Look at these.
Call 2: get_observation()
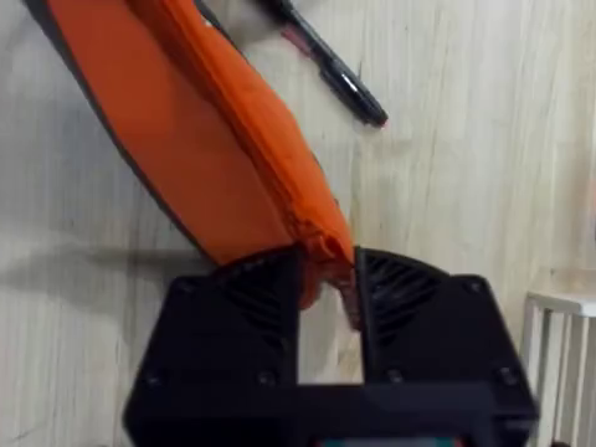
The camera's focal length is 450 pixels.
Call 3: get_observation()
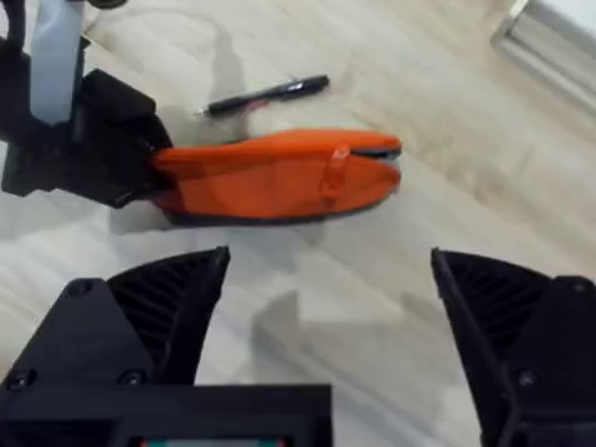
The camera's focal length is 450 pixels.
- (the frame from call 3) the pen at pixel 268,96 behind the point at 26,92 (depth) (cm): 20.0
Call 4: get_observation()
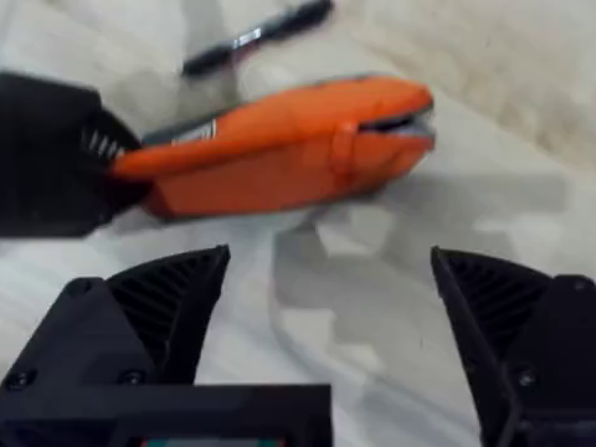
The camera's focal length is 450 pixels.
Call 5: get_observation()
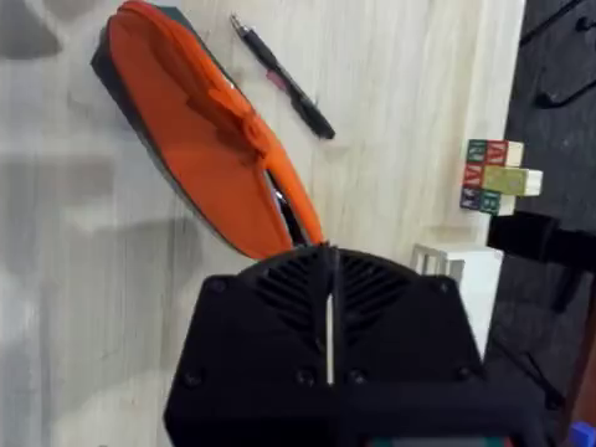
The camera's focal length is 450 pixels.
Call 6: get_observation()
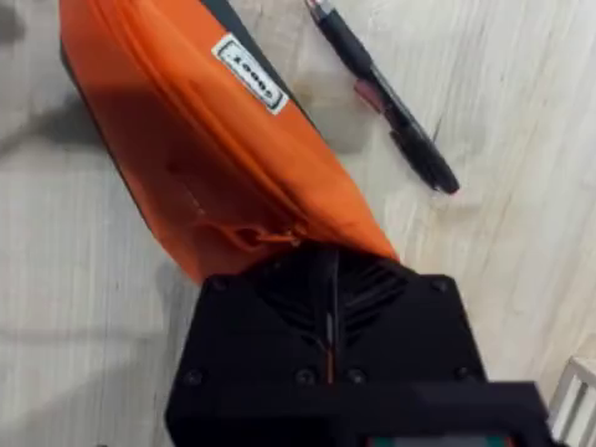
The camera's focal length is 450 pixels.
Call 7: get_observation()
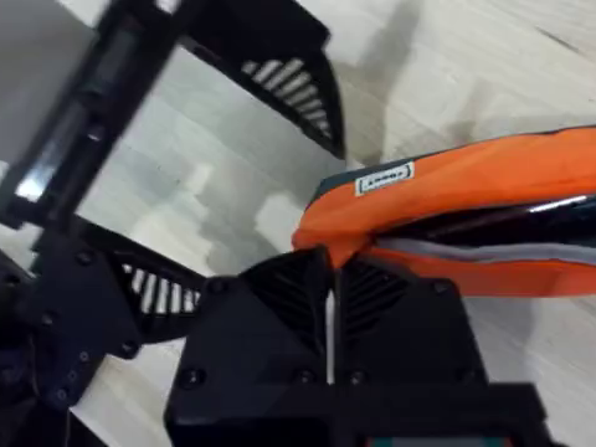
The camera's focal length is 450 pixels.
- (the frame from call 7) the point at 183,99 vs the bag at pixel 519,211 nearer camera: bag at pixel 519,211
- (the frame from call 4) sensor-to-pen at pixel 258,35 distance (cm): 36.0
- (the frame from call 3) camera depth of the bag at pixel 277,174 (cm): 37.8
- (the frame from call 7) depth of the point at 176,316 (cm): 22.9
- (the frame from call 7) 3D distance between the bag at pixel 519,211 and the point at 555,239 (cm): 2.2
